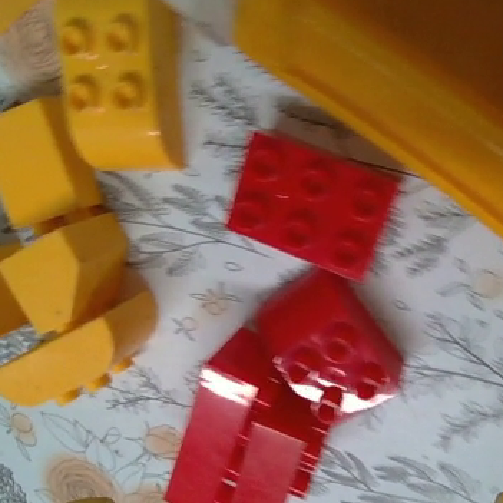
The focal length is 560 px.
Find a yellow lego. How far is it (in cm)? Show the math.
Position in the image: (118, 32)
Edge pixels: (64, 72), (178, 67)
Size in pixels = √((178 - 64)² + (72 - 67)²) = 114 px
Actual size ≈ 3.5 cm
Depth = focal length · actual size / size in pixels = 560 · 3.5 / 114 = 17.2 cm
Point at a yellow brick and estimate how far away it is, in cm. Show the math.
Position in the image: (45, 182)
Edge pixels: (15, 107), (58, 215)
Size in pixels = √((58 - 15)² + (215 - 107)²) = 116 px
Actual size ≈ 3.8 cm
Depth = focal length · actual size / size in pixels = 560 · 3.8 / 116 = 18.3 cm
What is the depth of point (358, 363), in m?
0.18
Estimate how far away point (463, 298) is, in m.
0.18
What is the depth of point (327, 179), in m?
0.16
